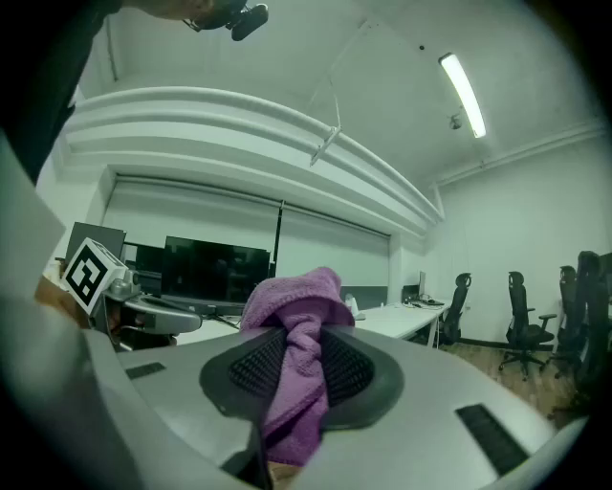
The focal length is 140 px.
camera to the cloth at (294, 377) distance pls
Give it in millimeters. About 85 millimeters from the camera.
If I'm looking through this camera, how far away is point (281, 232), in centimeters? Roughly 136.2 centimeters.
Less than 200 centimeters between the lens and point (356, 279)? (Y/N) Y
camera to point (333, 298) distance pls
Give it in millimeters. Around 100 millimeters.
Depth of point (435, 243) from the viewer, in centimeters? Estimated at 215.7 centimeters.
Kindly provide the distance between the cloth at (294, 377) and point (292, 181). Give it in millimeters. 1393 millimeters or so.
